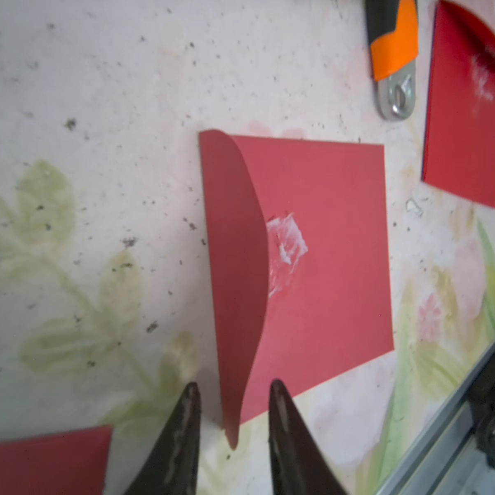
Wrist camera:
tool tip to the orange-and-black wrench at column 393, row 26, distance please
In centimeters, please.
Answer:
about 17.3 centimeters
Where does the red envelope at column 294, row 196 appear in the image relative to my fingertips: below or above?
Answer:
above
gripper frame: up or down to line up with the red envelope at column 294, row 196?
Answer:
up
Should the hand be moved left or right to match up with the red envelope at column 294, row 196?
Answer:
right
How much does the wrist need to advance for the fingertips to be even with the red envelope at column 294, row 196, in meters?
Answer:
about 0.058 meters
